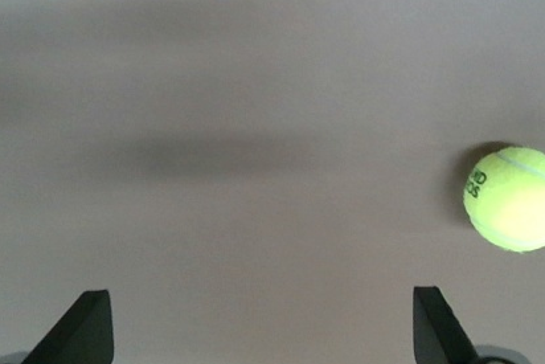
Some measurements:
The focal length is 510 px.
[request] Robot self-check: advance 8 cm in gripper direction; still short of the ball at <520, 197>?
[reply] yep
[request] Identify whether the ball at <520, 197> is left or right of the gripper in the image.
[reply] right
